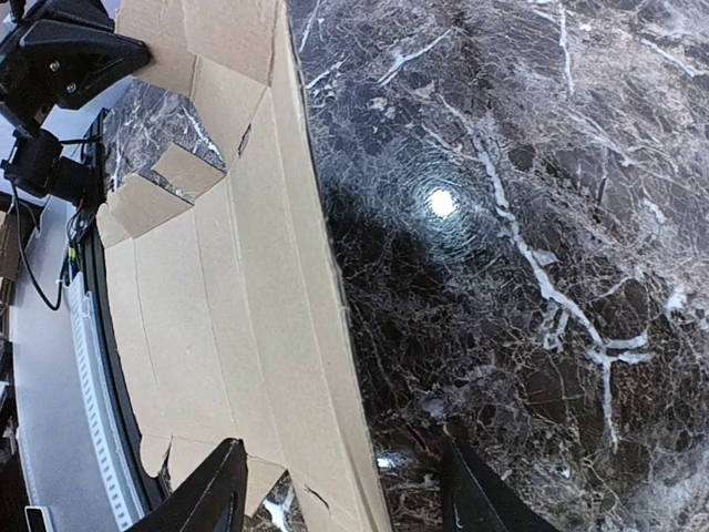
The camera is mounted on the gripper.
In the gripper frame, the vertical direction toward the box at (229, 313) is down.
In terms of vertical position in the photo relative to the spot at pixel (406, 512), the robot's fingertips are further up.
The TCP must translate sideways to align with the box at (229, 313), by 7.0 cm to the left.
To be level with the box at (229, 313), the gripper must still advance 12.5 cm.
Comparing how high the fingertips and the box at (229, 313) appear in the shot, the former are lower.
